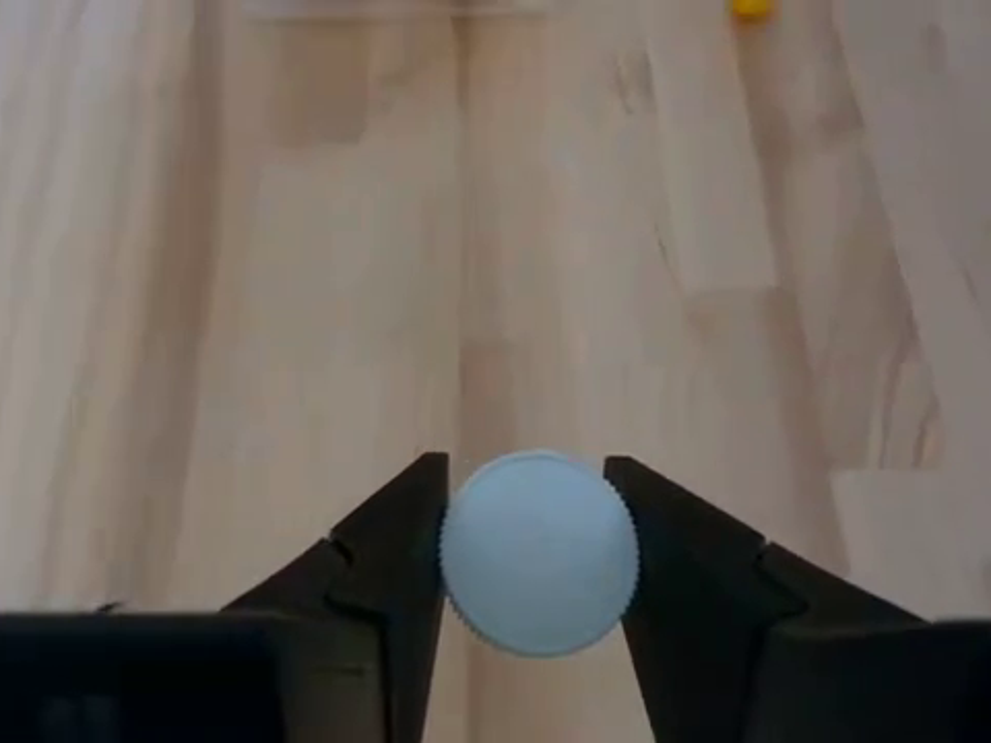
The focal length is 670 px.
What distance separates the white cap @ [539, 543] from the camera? Roughly 0.084 metres
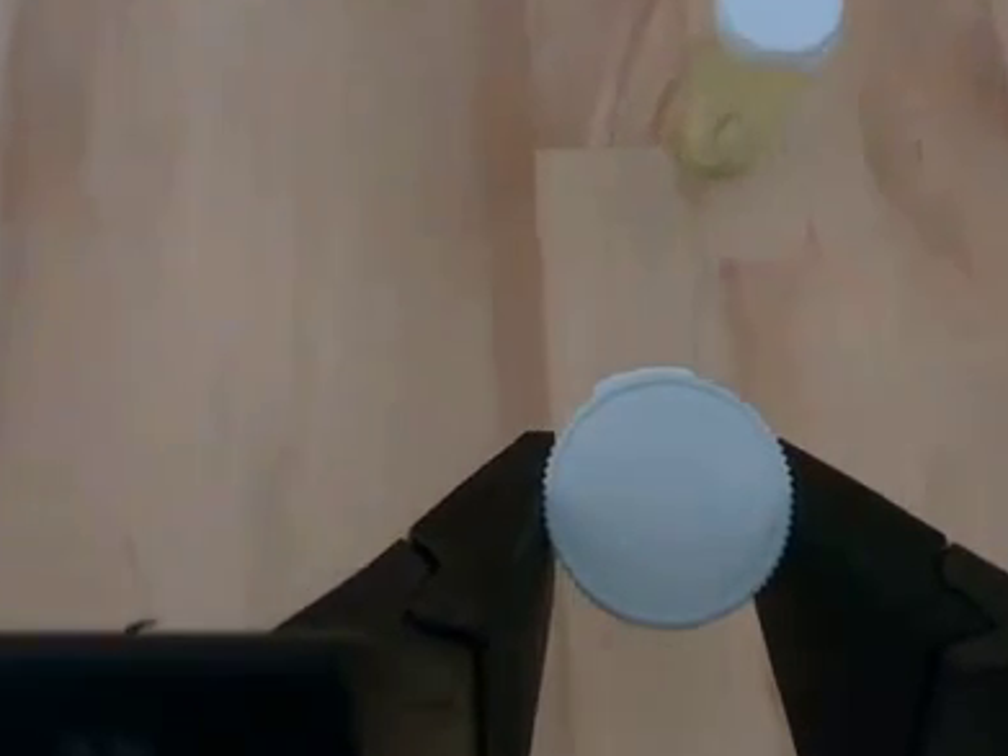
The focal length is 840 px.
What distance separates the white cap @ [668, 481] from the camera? Roughly 0.086 metres
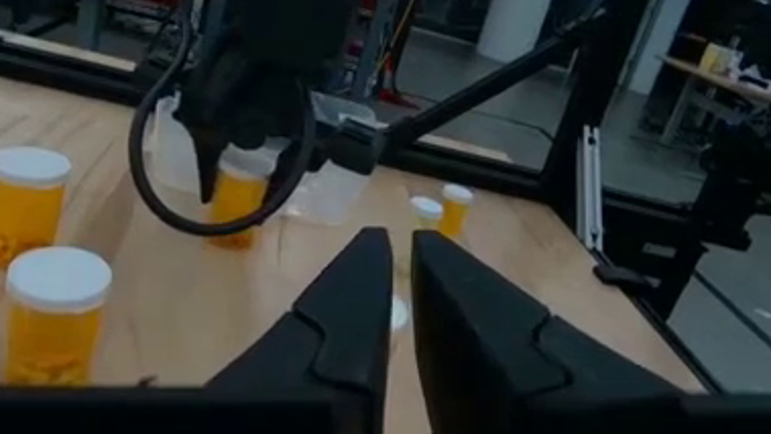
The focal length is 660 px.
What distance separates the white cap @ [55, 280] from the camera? Roughly 0.291 metres
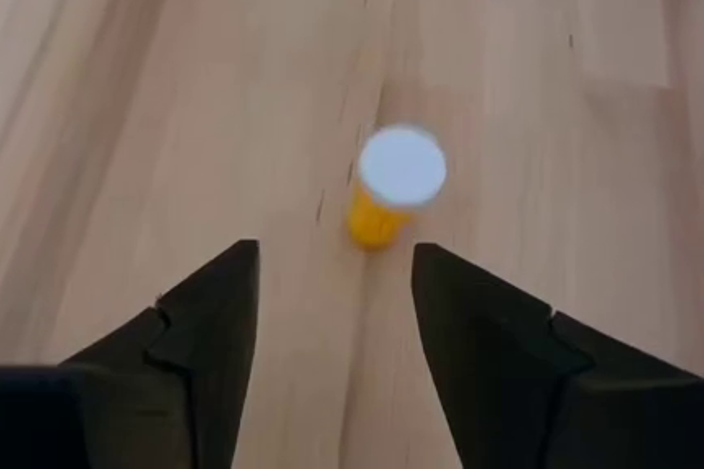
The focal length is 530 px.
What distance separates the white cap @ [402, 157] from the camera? Roughly 0.161 metres
